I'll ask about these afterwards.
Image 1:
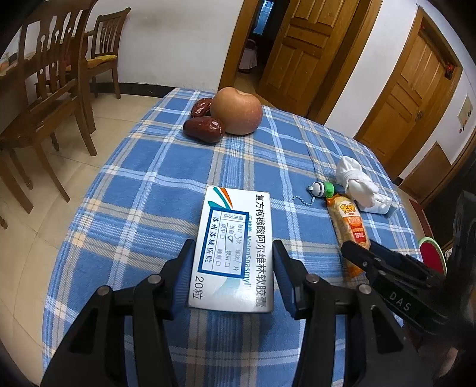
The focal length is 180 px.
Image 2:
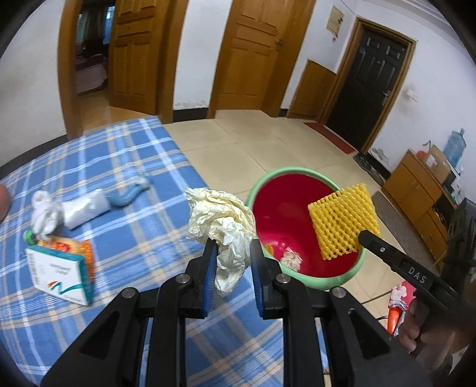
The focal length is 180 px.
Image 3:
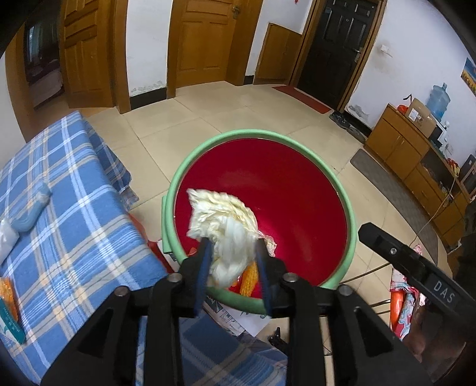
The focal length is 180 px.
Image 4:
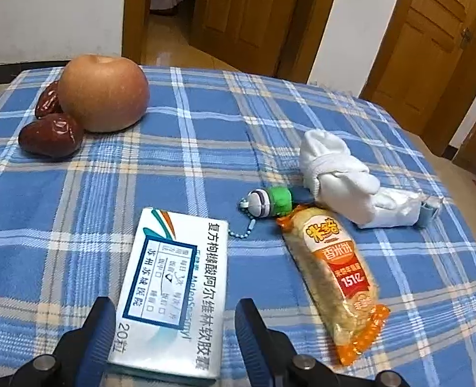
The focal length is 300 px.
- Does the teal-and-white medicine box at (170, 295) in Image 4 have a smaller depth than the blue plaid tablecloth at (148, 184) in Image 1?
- yep
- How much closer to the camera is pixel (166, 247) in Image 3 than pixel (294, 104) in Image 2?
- 1.960 m
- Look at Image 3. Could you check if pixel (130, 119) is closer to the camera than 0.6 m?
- nope
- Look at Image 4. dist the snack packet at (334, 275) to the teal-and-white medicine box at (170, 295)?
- 0.092 m
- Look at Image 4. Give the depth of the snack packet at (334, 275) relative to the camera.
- 0.162 m
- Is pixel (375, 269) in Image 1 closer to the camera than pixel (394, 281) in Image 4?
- yep
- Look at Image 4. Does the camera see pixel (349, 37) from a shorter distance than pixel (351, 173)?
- nope
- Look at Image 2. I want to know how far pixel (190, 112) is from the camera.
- 1.529 m
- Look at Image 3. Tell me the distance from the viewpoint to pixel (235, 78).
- 1.845 m
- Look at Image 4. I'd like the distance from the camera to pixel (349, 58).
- 1.471 m
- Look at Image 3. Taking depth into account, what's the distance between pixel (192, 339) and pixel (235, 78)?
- 2.304 m
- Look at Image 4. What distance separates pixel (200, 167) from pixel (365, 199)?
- 0.122 m
